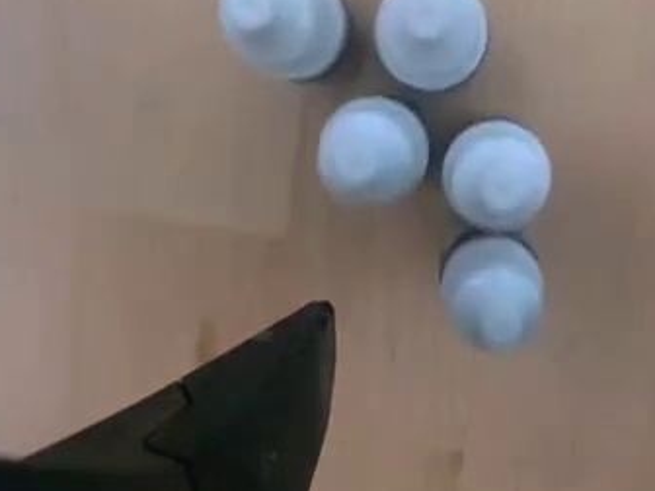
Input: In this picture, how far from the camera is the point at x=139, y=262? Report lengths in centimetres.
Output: Around 14.8 cm.
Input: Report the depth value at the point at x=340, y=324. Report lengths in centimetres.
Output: Around 14.3 cm.
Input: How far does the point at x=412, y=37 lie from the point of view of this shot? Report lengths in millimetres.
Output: Depth: 90 mm.
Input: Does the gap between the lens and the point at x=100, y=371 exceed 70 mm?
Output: yes
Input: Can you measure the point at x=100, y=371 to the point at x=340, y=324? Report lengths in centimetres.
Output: Somewhere around 5.7 cm.
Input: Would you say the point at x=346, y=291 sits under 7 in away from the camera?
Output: yes
